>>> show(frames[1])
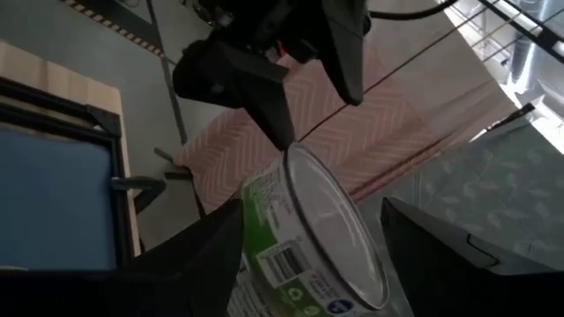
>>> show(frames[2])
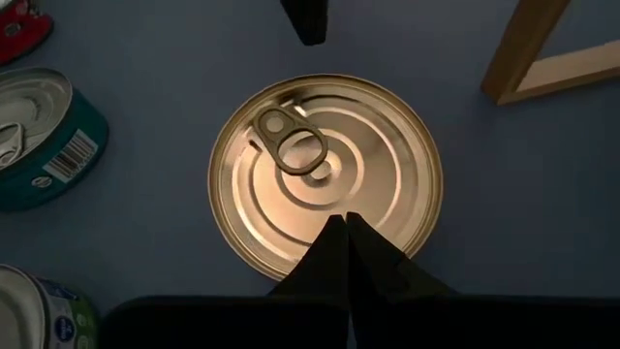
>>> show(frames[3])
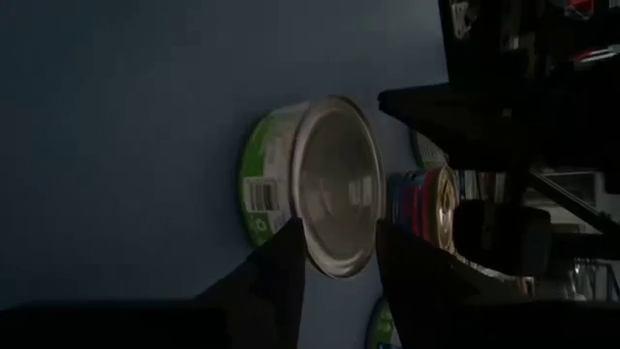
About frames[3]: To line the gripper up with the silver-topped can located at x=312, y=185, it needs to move 10 mm left.
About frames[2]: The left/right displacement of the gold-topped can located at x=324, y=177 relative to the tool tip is 5 mm left.
